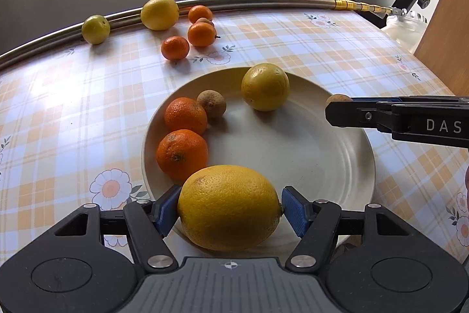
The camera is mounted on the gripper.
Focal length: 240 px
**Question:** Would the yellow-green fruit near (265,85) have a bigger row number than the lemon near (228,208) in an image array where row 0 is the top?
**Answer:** no

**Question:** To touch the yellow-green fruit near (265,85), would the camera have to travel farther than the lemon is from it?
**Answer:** yes

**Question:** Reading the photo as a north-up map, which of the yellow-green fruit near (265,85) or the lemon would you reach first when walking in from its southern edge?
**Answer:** the lemon

